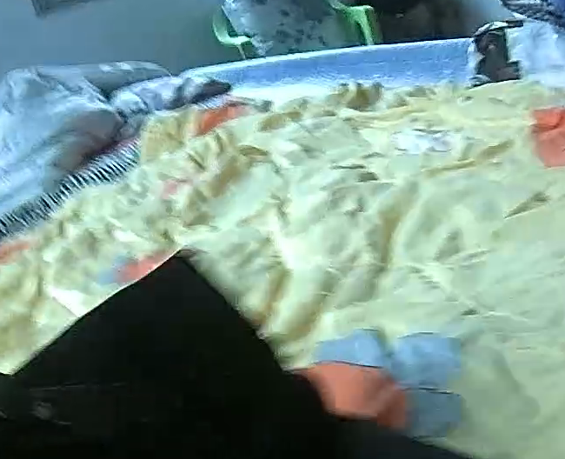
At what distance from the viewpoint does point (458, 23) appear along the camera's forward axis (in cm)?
263.5

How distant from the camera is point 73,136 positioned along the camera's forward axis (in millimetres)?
1084

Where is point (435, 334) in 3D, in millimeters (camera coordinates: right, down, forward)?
(77, 50, 319)

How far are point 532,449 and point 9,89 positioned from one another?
125.6 cm

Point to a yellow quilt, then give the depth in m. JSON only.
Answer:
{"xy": [515, 221], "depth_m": 0.416}

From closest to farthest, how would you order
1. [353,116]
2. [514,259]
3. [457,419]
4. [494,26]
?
[457,419] → [514,259] → [353,116] → [494,26]

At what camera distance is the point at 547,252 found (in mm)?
368

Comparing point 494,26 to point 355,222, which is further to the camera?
point 494,26

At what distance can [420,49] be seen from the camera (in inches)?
44.31

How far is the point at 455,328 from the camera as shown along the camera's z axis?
321mm

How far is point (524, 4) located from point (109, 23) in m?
1.35

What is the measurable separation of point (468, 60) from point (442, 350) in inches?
28.53

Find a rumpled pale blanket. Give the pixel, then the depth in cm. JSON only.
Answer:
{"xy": [3, 151], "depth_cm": 105.6}

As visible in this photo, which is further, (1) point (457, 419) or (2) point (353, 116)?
(2) point (353, 116)

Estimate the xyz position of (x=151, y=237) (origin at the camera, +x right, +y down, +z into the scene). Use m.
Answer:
(-0.113, 0.006, 0.562)

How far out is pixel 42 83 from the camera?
1235mm

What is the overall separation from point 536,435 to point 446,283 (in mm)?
140

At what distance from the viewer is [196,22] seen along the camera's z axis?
2.34 metres

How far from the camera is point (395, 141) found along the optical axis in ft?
2.09
